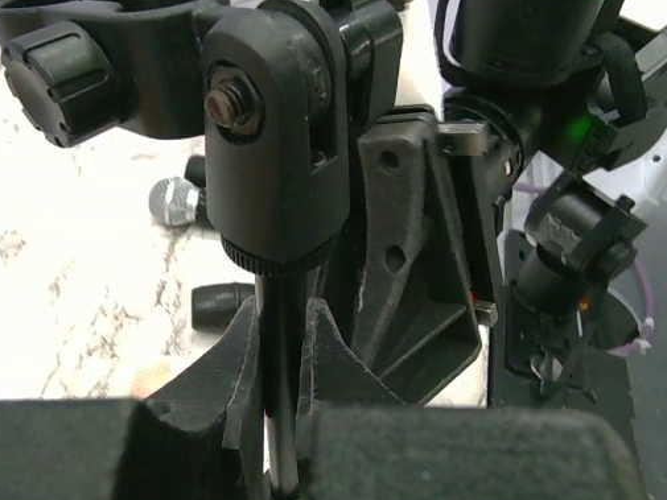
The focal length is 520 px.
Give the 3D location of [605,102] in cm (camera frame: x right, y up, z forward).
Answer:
(13.2, 7.2, 25.4)

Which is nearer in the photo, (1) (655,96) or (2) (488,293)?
(2) (488,293)

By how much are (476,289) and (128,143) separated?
54.2 centimetres

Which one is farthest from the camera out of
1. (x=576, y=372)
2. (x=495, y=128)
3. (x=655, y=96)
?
(x=576, y=372)

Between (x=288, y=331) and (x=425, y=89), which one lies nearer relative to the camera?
(x=288, y=331)

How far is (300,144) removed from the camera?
0.232ft

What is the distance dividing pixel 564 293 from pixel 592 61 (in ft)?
0.966

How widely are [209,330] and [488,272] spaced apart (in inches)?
11.60

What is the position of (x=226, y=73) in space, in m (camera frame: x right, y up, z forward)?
(-0.014, 0.023, 0.067)

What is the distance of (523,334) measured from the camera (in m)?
0.498

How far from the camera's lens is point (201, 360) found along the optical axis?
9.7 cm

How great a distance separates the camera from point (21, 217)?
0.513 metres

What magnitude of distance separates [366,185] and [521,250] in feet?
1.465

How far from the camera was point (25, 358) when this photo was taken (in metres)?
0.405

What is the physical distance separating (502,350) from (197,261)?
0.304 metres

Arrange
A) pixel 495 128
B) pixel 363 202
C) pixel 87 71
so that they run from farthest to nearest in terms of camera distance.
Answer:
pixel 495 128, pixel 363 202, pixel 87 71

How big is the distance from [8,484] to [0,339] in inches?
18.28

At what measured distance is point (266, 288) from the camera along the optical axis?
0.310 feet

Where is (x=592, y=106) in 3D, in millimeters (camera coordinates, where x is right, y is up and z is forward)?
(125, 70, 254)

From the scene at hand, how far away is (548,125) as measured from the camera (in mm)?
263

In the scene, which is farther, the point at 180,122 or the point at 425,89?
the point at 425,89

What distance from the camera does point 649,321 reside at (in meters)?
0.533

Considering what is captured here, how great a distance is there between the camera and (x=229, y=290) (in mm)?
434
